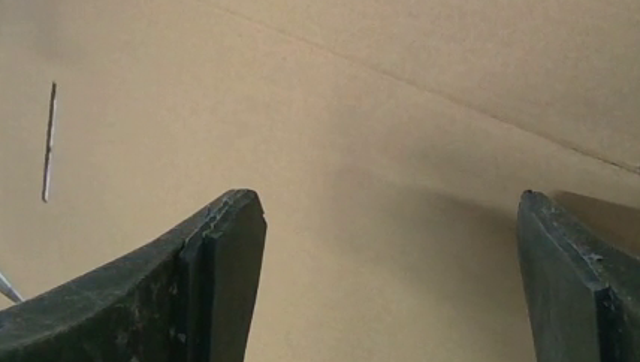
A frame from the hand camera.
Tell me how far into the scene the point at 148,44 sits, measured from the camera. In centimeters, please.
25.2 cm.
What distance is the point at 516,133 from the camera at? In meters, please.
0.151 m.
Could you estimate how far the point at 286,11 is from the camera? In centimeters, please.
20.0 cm.
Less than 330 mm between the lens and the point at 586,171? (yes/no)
Yes.
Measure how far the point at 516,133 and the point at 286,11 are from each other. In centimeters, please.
8.6 cm.
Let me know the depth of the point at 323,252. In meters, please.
0.201 m.
